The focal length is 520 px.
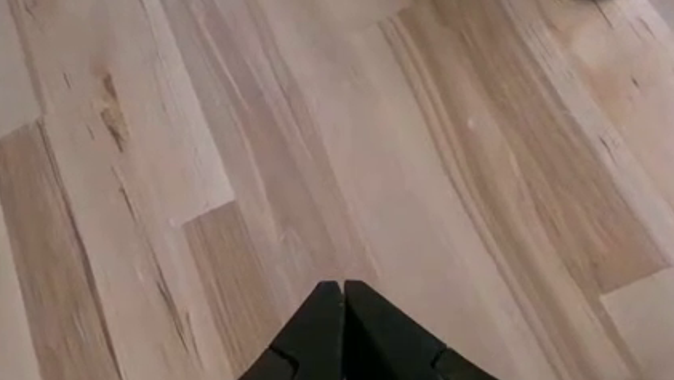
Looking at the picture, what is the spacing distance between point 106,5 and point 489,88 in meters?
0.229

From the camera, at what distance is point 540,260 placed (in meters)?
0.235

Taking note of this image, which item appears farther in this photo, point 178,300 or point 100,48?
point 100,48

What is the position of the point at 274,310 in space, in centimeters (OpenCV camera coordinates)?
(-3.0, 5.8, 24.5)

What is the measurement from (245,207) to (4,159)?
156mm

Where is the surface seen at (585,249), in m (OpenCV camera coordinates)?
(0.108, 0.026, 0.234)

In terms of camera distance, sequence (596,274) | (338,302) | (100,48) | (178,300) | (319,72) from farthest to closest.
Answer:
(100,48), (319,72), (178,300), (596,274), (338,302)

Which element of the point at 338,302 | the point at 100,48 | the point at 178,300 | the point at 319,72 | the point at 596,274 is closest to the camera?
the point at 338,302

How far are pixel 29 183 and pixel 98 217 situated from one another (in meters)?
0.052

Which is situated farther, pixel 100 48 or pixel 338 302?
pixel 100 48

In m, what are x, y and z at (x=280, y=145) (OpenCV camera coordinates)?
(-0.029, -0.023, 0.268)

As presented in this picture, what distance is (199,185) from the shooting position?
10.56 inches

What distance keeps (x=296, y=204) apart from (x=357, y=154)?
3.9 centimetres

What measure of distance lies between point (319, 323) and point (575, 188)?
0.195 metres

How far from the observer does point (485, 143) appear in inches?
9.96

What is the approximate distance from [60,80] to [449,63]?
224 millimetres

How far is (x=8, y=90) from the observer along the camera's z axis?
0.304m

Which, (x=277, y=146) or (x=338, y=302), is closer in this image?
(x=338, y=302)

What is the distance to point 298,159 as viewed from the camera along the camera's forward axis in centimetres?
26.4

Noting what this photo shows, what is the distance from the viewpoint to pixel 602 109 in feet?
0.820

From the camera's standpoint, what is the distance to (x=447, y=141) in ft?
0.840

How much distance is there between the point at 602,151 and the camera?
9.63 inches

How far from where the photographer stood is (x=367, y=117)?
0.265 m
